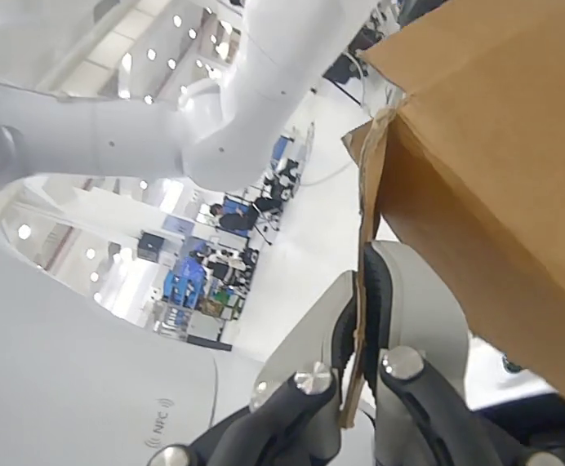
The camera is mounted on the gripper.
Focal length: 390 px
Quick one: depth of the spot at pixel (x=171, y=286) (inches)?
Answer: 212.1 inches or so.
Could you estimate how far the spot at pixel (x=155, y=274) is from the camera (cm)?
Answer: The camera is 569.1 centimetres from the spot at pixel (x=155, y=274).
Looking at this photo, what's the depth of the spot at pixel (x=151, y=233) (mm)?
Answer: It's roughly 5710 millimetres from the lens.
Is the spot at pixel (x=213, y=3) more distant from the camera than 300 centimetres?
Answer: Yes.
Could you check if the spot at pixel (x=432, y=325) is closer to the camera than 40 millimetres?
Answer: No.
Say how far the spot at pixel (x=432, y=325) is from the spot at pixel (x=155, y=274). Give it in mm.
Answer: About 5886 millimetres apart.
